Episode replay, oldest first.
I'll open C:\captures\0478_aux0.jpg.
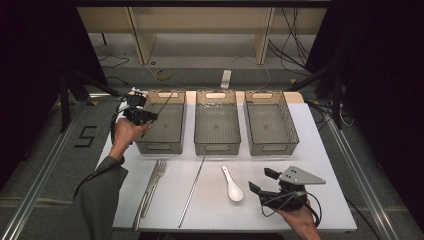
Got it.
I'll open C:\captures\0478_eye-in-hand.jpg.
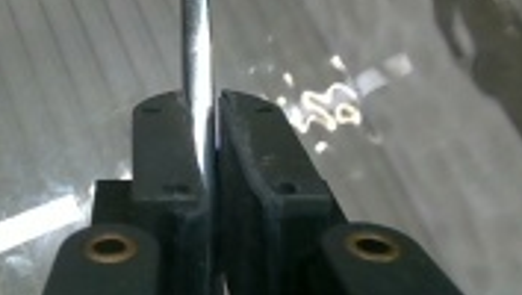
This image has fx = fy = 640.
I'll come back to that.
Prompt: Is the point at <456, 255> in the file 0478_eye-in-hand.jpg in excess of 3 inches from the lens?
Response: Yes.

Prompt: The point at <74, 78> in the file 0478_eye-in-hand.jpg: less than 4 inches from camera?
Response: No.

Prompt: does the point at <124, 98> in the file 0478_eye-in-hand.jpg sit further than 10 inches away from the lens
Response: No.

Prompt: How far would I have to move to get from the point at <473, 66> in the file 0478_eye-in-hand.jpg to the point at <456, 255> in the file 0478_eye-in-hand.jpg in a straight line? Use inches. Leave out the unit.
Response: 2.5

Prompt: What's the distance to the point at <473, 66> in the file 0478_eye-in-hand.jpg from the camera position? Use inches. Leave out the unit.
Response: 6.8

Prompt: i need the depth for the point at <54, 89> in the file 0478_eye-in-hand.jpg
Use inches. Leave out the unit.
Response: 7.7

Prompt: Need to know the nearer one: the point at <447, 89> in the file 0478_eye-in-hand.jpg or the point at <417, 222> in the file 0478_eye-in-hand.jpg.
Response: point at <447, 89> in the file 0478_eye-in-hand.jpg

